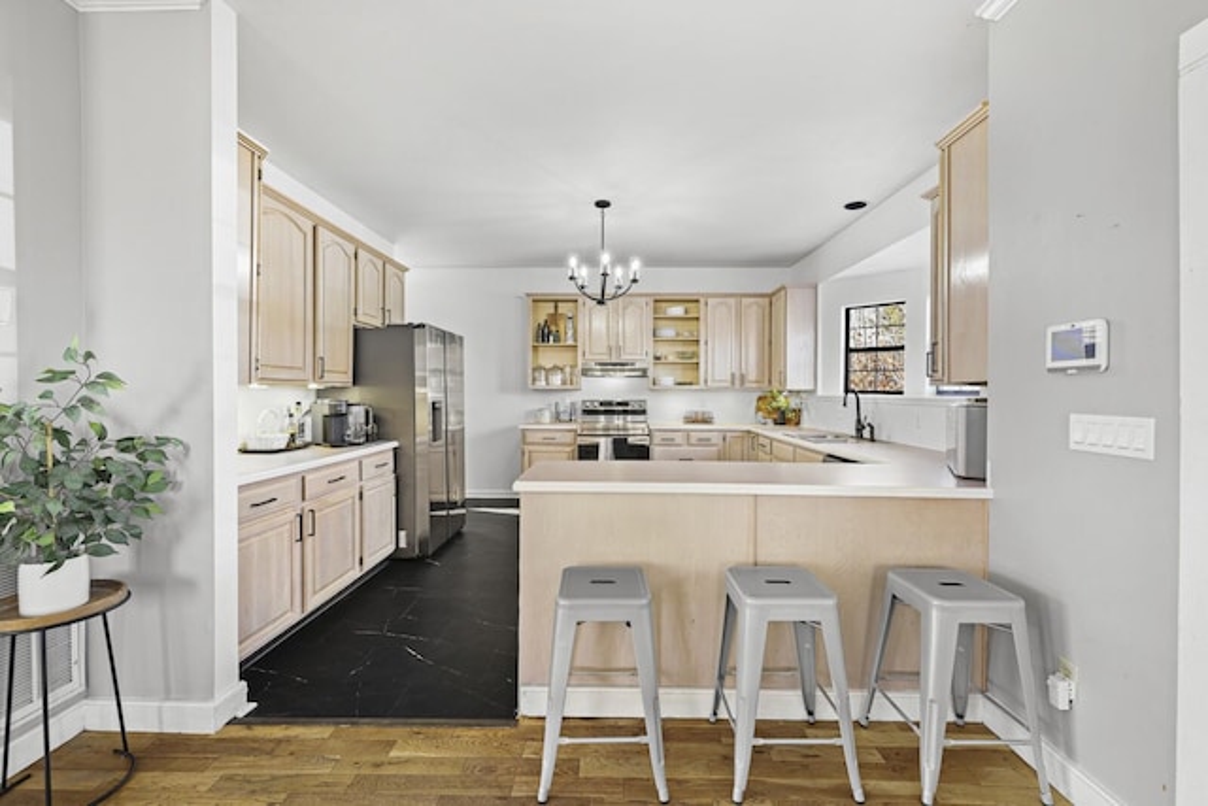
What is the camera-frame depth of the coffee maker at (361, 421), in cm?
390.4
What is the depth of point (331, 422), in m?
3.764
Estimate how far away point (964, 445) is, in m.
2.361
